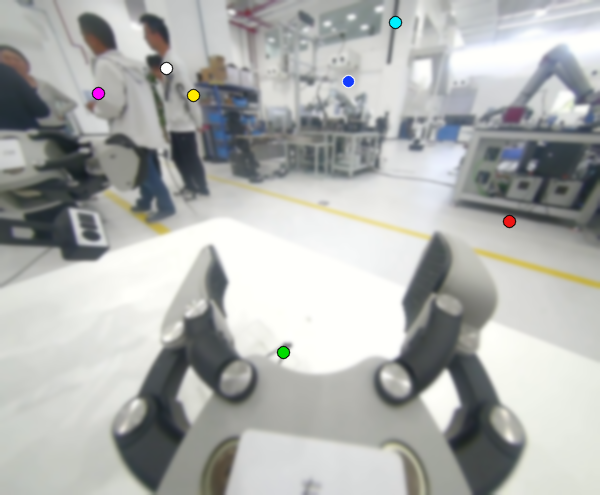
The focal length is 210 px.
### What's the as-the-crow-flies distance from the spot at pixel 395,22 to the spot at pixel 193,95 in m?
6.12

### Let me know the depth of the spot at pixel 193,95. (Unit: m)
2.25

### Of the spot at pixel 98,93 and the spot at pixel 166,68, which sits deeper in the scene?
spot at pixel 166,68

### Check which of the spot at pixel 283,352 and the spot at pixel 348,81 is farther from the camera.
spot at pixel 348,81

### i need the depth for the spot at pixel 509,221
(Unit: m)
2.38

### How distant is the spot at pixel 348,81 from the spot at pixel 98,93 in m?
6.52

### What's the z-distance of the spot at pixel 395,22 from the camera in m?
5.44

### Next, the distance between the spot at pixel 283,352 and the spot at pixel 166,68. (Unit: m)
2.93

